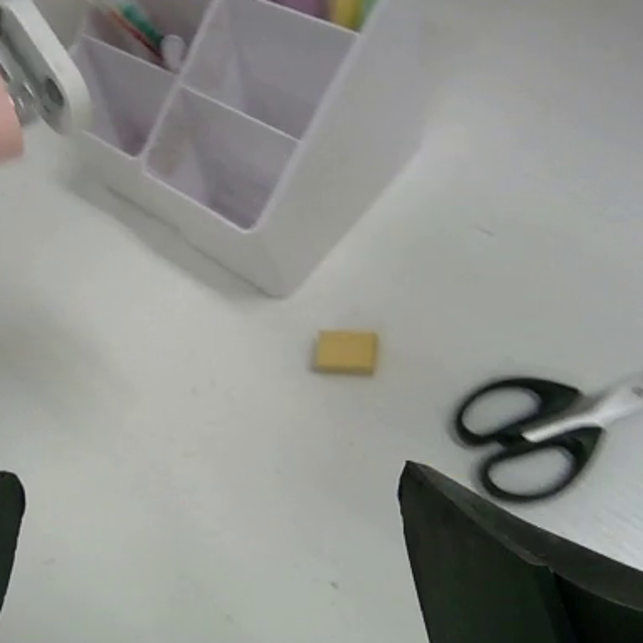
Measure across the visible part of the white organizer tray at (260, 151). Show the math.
Real size ≈ 20.9 cm
Edge pixels: (81, 144), (417, 144)
Size in pixels = 417 - 81 = 336 px
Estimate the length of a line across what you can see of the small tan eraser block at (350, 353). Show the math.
Real size ≈ 3.4 cm
Edge pixels: (315, 353), (377, 353)
Size in pixels = 377 - 315 = 62 px
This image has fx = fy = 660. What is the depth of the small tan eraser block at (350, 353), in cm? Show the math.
Depth = focal length * real size / size in pixels = 660 * 3.4 / 62 = 36.2 cm
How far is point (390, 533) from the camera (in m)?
0.329
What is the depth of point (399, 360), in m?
0.363
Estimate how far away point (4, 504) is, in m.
0.138
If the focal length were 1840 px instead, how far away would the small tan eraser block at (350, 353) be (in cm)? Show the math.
Depth = focal length * real size / size in pixels = 1840 * 3.4 / 62 = 100.9 cm
